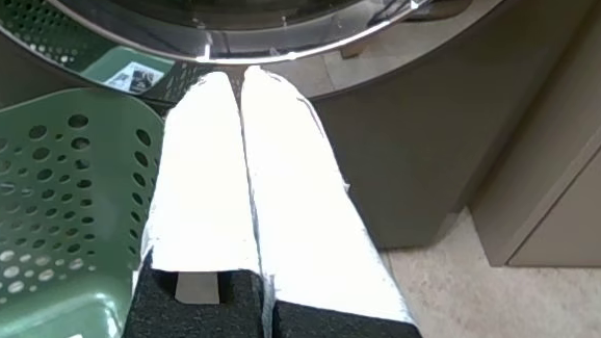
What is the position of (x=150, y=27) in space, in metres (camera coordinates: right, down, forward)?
(-0.124, -0.116, 0.536)

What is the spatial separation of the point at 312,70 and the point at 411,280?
395 millimetres

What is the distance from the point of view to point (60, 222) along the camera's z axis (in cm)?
68.7

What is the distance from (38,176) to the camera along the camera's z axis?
626 millimetres

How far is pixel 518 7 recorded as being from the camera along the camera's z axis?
59.6 cm

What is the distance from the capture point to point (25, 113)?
0.562m

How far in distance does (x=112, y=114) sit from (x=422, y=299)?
46.7cm

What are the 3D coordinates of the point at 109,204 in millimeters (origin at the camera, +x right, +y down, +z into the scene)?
(-199, 37, 684)

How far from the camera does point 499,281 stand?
91.5cm

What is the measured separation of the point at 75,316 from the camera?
755 mm

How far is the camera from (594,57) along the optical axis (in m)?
0.698

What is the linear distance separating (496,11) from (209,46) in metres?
0.236

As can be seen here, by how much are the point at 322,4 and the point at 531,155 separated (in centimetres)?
36.2

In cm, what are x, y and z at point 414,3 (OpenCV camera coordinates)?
(8.7, -13.2, 55.2)

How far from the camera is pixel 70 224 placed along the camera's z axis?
2.278 ft

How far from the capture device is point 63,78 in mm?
569
